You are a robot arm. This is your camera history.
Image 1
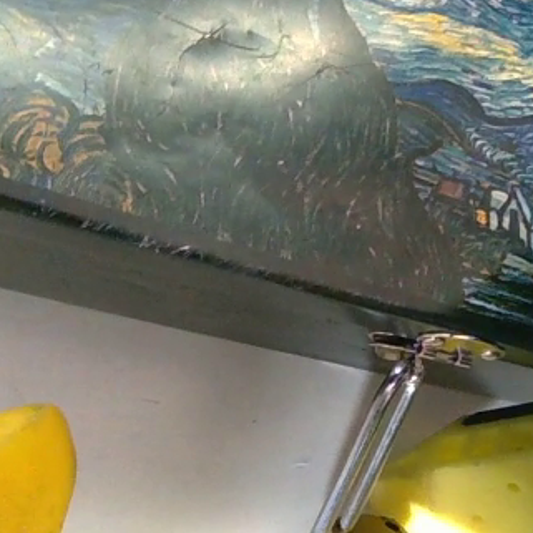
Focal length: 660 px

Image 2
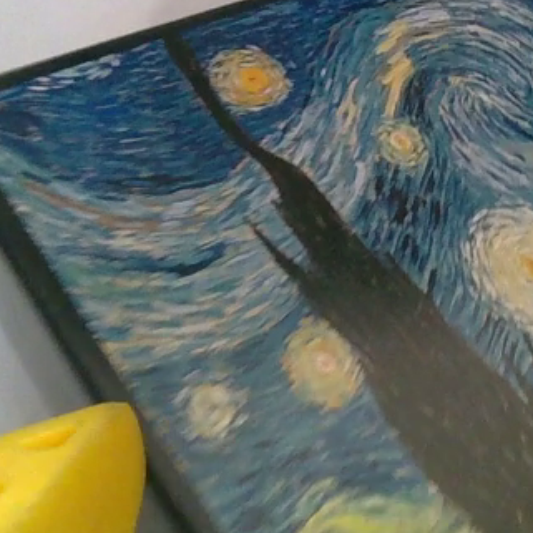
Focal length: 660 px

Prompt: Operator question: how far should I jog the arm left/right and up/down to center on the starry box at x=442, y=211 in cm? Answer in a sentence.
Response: The move is 2.0cm right and 0.7cm up.

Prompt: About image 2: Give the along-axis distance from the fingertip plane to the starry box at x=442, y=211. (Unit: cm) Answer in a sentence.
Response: It's 5.7cm.

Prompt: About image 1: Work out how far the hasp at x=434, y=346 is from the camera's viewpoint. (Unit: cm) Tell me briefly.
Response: Looks like 15.3cm.

